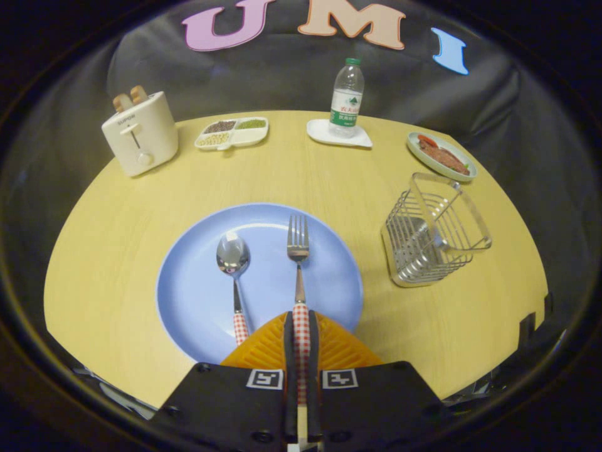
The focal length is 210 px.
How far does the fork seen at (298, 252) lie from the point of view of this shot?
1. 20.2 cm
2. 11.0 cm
1. 20.2 cm

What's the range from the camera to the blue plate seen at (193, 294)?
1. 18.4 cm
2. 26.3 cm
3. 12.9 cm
1. 18.4 cm

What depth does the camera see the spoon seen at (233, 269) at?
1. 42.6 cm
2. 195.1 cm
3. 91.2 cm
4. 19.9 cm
4. 19.9 cm

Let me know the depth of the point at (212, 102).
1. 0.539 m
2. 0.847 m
1. 0.539 m

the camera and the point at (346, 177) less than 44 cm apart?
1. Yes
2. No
1. Yes

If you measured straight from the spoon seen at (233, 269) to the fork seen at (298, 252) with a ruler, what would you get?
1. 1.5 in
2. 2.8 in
2. 2.8 in

